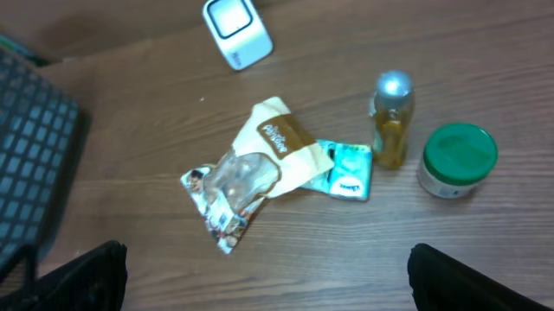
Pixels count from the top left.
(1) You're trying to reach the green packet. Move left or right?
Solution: right
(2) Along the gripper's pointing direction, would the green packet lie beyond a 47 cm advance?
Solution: No
